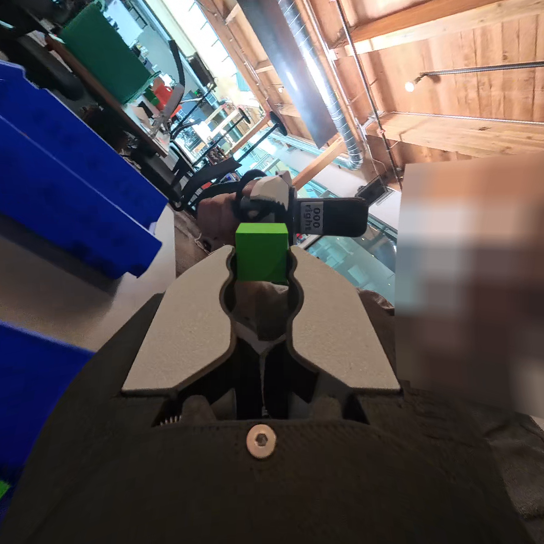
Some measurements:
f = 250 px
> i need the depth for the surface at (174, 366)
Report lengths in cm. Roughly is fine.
Looks like 7 cm.
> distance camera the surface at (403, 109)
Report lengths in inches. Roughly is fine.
146 in from the camera.
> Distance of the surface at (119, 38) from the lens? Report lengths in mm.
That's 1376 mm.
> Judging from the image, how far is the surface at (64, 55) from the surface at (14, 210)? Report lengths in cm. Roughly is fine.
Approximately 164 cm.
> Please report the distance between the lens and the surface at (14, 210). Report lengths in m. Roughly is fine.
0.29 m or so.
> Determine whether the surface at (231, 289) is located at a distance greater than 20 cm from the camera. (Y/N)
N.
